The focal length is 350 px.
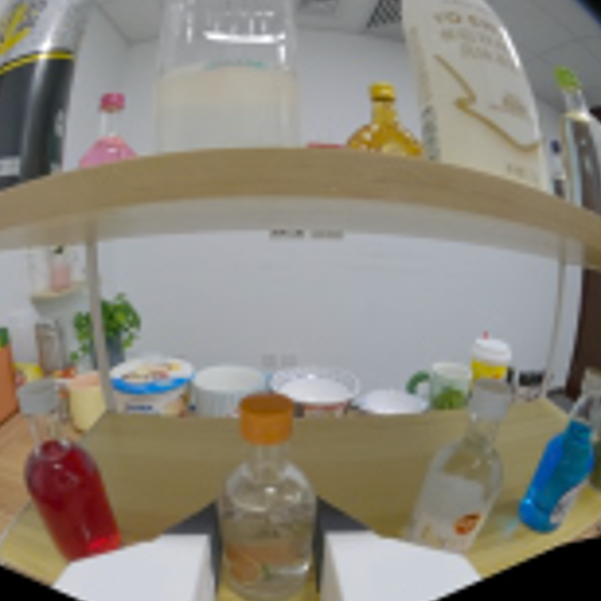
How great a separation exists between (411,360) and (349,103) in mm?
1654

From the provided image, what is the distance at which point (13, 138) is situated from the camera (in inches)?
2.90

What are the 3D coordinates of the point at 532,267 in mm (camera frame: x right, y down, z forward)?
(1737, -297, 2083)

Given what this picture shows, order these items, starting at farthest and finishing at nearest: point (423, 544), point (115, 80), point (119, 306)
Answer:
point (115, 80) > point (119, 306) > point (423, 544)

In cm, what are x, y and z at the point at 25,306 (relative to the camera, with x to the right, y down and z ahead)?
(-102.4, -0.9, 97.7)

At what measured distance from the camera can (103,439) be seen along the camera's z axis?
22.9 centimetres

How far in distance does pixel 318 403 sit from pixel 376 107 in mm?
403

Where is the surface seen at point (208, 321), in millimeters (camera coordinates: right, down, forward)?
(-535, 122, 1950)

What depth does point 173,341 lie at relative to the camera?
6.405ft

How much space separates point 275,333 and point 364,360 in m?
0.584

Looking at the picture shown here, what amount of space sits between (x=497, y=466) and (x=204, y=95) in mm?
175

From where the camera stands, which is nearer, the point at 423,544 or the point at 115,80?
the point at 423,544

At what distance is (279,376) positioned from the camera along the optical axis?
574 millimetres

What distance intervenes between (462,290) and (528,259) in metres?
0.680

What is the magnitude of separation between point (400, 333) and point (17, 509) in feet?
6.743

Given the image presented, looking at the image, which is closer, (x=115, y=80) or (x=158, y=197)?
(x=158, y=197)

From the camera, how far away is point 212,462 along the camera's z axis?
0.216 metres

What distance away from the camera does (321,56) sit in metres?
1.745

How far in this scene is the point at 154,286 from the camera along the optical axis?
1.885m

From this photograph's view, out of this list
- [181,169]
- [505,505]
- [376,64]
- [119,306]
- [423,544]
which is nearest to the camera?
[181,169]

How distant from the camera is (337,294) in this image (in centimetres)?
198.8

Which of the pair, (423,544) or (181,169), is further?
(423,544)

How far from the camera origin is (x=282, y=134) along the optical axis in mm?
96
